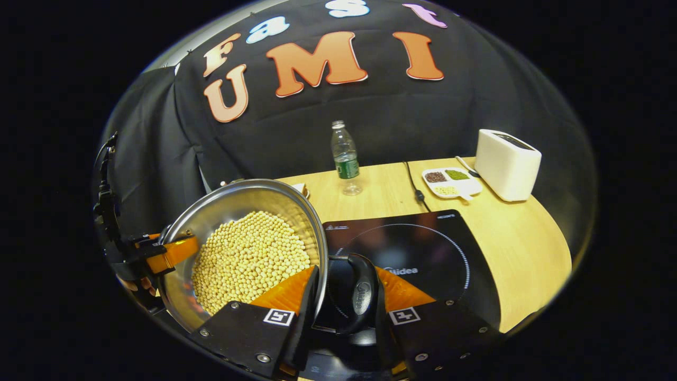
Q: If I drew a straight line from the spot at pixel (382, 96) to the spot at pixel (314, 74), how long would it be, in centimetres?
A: 27 centimetres
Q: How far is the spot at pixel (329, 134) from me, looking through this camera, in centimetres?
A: 64 centimetres
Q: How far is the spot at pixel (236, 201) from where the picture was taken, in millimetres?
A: 234 millimetres
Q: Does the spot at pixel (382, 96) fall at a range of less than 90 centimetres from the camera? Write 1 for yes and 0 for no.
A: 1
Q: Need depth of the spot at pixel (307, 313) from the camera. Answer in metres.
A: 0.07 metres
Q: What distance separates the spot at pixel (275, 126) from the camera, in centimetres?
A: 63 centimetres
